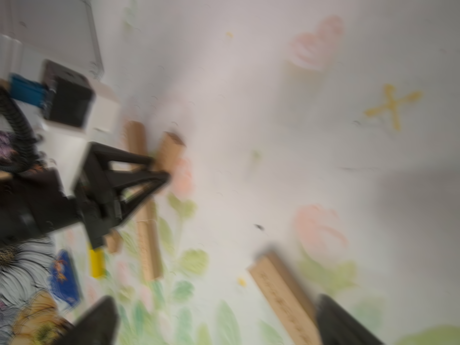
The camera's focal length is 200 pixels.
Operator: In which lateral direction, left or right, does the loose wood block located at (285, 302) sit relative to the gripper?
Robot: right
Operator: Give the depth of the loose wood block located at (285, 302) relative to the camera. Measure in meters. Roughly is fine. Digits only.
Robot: 0.16
